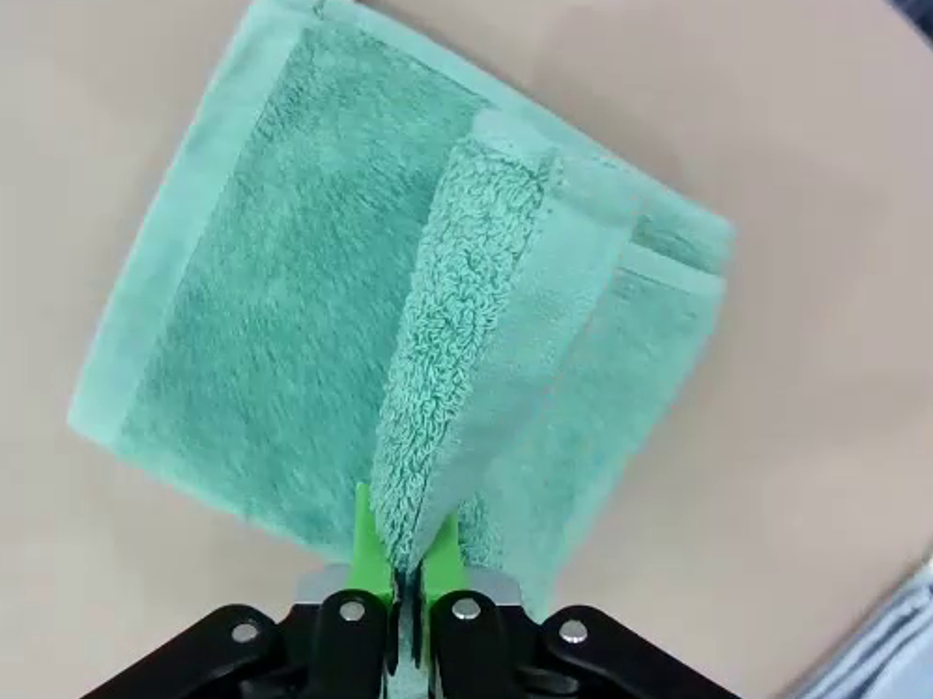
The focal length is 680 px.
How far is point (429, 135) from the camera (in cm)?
19.7
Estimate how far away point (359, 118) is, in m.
0.196
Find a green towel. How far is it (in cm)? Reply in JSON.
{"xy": [376, 307], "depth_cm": 20.8}
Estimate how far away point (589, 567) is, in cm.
26.2
